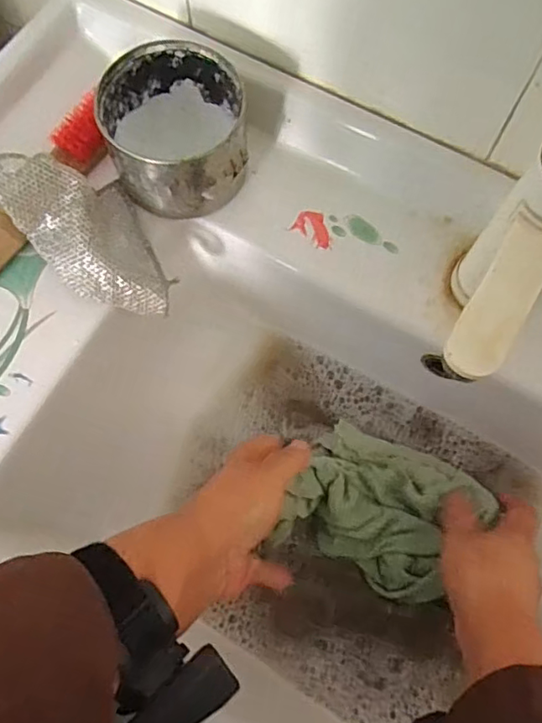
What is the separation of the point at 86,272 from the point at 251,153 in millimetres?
168

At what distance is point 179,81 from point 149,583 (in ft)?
1.199

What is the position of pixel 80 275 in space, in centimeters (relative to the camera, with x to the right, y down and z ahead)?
(-13.5, -6.1, 40.6)

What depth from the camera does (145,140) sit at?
0.432 meters

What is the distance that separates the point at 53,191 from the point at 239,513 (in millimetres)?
253

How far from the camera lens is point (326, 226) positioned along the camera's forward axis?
1.457ft

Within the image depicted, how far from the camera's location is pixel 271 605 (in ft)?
1.512

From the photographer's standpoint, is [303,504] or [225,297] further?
[225,297]

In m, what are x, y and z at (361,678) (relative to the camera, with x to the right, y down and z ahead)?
(0.069, 0.243, 0.438)

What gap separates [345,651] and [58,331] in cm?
32.8

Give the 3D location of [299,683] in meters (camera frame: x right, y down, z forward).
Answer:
(0.021, 0.246, 0.437)

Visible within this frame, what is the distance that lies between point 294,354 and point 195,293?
0.108m

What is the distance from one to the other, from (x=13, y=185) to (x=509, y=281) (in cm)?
32.2

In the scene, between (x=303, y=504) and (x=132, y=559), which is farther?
(x=303, y=504)

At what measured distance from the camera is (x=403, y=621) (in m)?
0.449

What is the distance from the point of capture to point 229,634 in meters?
0.455

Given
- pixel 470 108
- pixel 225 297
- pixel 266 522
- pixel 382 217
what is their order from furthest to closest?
pixel 225 297 → pixel 382 217 → pixel 470 108 → pixel 266 522

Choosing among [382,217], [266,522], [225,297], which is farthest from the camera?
[225,297]

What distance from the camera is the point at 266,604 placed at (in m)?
0.461

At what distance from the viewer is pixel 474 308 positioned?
0.979 feet

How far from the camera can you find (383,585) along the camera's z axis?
0.457 m

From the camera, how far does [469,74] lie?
1.304ft

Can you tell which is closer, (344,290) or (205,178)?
(205,178)
